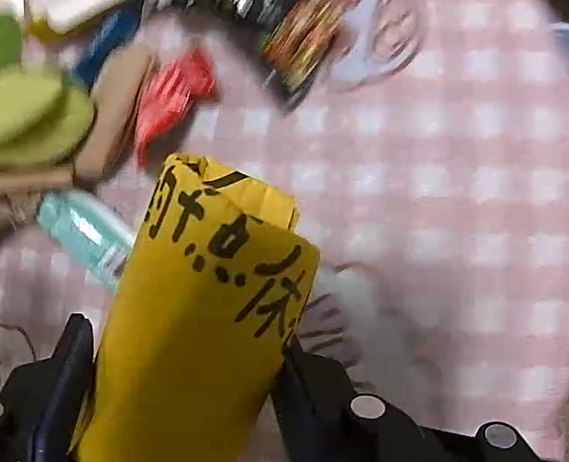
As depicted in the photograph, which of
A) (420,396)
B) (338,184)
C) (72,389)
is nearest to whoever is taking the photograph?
(72,389)

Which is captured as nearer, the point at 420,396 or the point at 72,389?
the point at 72,389

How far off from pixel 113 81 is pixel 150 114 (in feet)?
0.088

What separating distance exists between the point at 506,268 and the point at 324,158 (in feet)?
0.272

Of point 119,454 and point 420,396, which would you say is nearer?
point 119,454

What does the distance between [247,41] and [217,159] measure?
5.3 cm

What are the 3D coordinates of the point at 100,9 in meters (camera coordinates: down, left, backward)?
(-0.113, 0.089, -0.202)

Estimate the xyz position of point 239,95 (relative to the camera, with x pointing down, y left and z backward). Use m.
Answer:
(-0.059, 0.018, -0.196)

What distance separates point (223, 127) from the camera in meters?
0.196

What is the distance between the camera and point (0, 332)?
21.7 cm

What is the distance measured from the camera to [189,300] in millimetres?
83

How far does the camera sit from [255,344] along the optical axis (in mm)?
89

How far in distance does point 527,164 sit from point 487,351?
6.9 cm

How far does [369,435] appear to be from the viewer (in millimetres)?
77

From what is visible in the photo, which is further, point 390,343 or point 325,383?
point 390,343

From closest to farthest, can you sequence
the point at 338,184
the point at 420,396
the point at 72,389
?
the point at 72,389 < the point at 420,396 < the point at 338,184

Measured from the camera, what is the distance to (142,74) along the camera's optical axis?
19.2 cm

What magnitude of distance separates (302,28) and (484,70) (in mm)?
78

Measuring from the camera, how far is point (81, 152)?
194 mm

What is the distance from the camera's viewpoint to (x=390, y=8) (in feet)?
0.595

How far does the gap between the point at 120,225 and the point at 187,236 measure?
0.431 feet

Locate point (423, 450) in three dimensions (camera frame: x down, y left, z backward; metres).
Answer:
(0.038, -0.026, -0.073)

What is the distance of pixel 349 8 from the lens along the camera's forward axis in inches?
7.35
